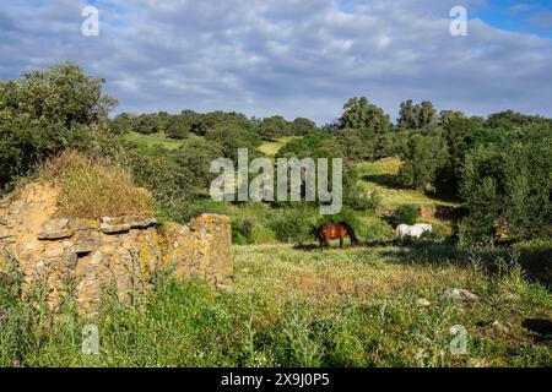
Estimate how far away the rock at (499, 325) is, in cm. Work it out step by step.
Opposite edges: (492, 320), (507, 332)
Actual span ~ 31.3 cm
Span in pixels = sqrt((507 - 492)**2 + (332 - 320)**2) = 19 px
Focal length ~ 490 px
Distance = focal length * actual span / span in pixels = 490 * 31.3 / 19 = 807.2 cm
